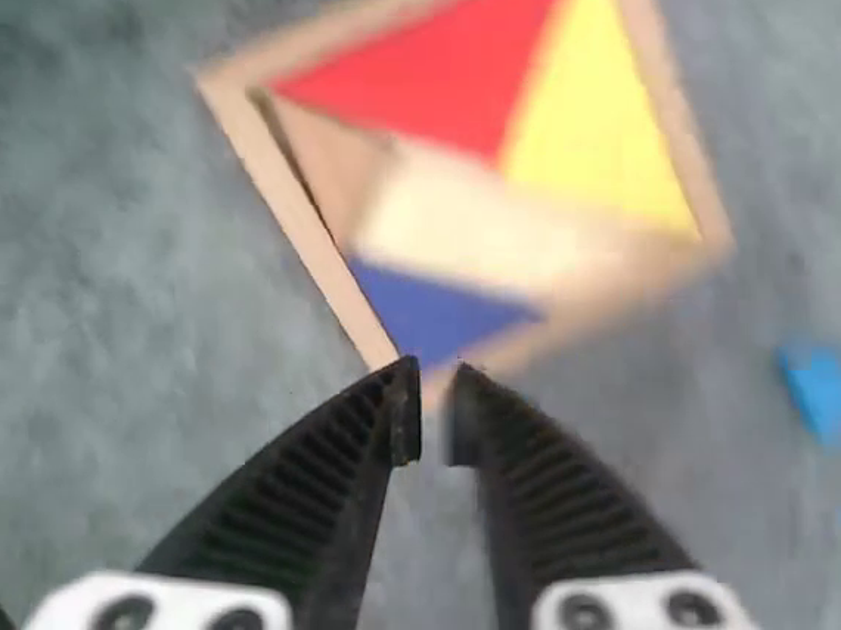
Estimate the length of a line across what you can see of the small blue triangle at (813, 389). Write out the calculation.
Actual size ≈ 2.9 cm
Opposite edges: (804, 425), (824, 348)
Size in pixels = √((824 - 804)² + (425 - 348)²) = 80 px
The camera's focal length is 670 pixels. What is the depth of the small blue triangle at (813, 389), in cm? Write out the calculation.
Depth = focal length · actual size / size in pixels = 670 · 2.9 / 80 = 24.3 cm
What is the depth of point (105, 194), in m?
0.19
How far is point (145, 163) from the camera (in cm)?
18.8
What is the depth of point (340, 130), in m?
0.19
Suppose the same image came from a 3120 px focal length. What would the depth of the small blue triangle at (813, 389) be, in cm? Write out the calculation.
Depth = focal length · actual size / size in pixels = 3120 · 2.9 / 80 = 113.1 cm
